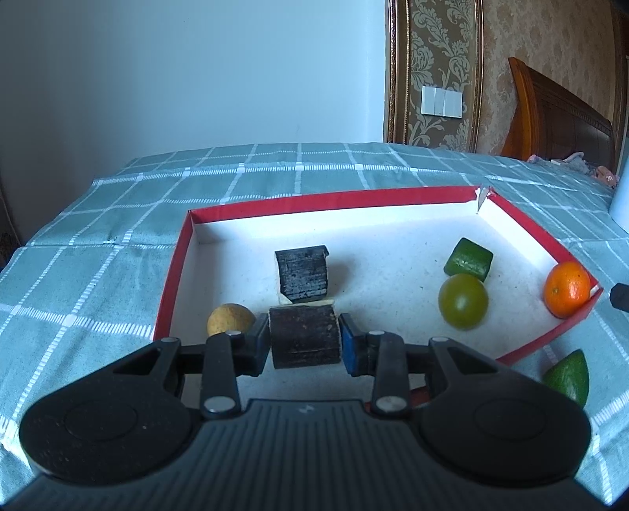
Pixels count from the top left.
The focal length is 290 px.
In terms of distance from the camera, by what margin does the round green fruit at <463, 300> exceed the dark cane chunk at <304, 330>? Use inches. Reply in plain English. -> Around 1.0 inches, I think.
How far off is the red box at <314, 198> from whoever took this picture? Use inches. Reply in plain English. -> It's roughly 9.9 inches from the lens.
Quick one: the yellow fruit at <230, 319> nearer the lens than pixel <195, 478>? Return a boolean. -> false
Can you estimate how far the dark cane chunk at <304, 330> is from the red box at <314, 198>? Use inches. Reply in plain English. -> Best guess: 5.9 inches.
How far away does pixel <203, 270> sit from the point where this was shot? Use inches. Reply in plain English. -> Its depth is about 8.4 inches.
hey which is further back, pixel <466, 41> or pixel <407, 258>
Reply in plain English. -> The farther one is pixel <466, 41>.
